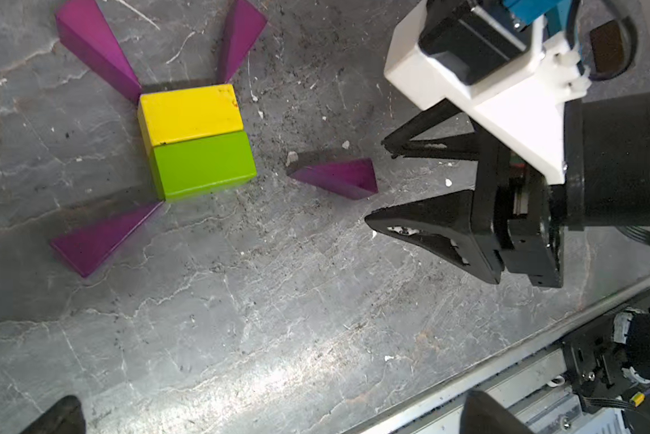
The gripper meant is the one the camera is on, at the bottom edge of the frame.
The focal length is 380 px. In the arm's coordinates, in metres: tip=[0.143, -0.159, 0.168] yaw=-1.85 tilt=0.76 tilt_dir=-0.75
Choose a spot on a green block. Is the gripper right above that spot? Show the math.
Green block: at (203, 164)
Spot straight below the gripper: (174, 340)
Offset right in the picture ≈ 0.008 m
Offset up in the picture ≈ 0.099 m
Picture right, in the arm's axes = (cos(yaw), sin(yaw)) = (cos(-1.85), sin(-1.85)) = (-0.276, -0.961)
Picture up, in the arm's axes = (-sin(yaw), cos(yaw)) = (0.961, -0.276)
Move = offset right · picture right + offset up · picture up = 0.008 · (-0.276, -0.961) + 0.099 · (0.961, -0.276) = (0.093, -0.035) m
New position = tip + move = (0.143, -0.159) + (0.093, -0.035) = (0.236, -0.194) m
Length of the move = √(0.093² + (-0.035)²) = 0.099 m
Lined up (within 0.02 m)? 0.099 ≥ 0.02, so no
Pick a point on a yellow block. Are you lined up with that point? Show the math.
Yellow block: at (191, 113)
Spot straight below the gripper: (174, 340)
Offset right in the picture ≈ 0.000 m
Offset up in the picture ≈ 0.128 m
Picture right, in the arm's axes = (cos(yaw), sin(yaw)) = (cos(-1.85), sin(-1.85)) = (-0.276, -0.961)
Picture up, in the arm's axes = (-sin(yaw), cos(yaw)) = (0.961, -0.276)
Move = offset right · picture right + offset up · picture up = 0.000 · (-0.276, -0.961) + 0.128 · (0.961, -0.276) = (0.123, -0.035) m
New position = tip + move = (0.143, -0.159) + (0.123, -0.035) = (0.266, -0.194) m
Length of the move = √(0.123² + (-0.035)²) = 0.128 m
Lined up (within 0.02 m)? 0.128 ≥ 0.02, so no
